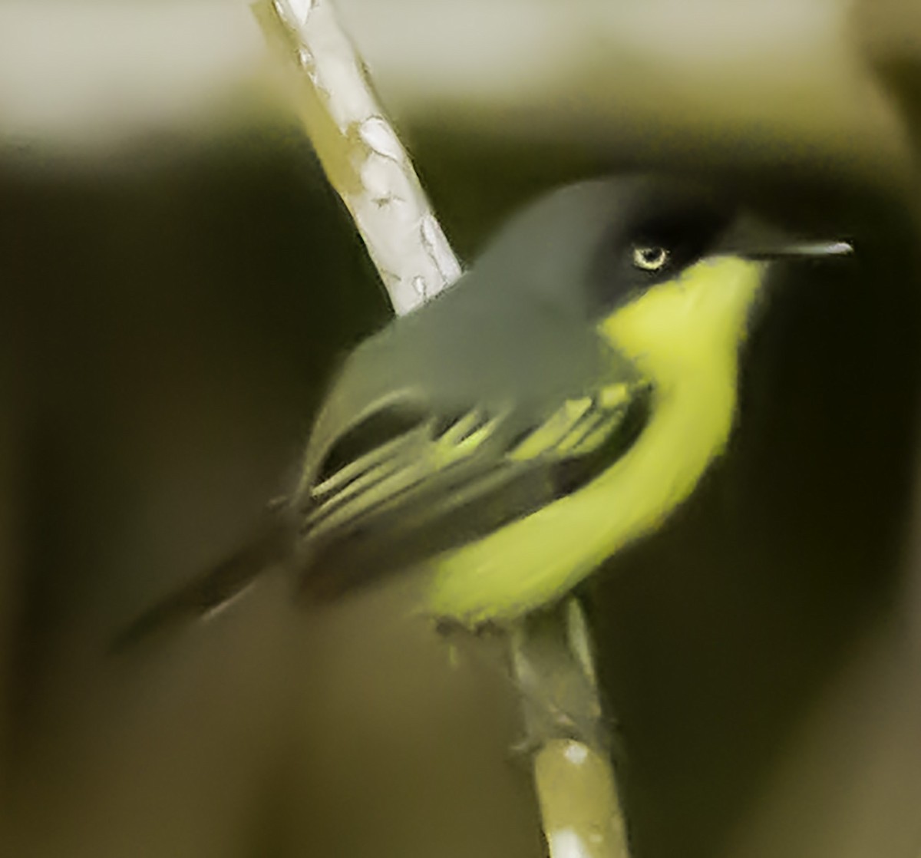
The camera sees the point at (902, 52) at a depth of 15.9cm.
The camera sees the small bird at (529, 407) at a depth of 15.1cm.
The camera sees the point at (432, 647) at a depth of 15.3cm.
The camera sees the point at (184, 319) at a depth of 15.6cm.
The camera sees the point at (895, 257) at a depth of 15.7cm.
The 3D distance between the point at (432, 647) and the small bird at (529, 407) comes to 2.9cm.
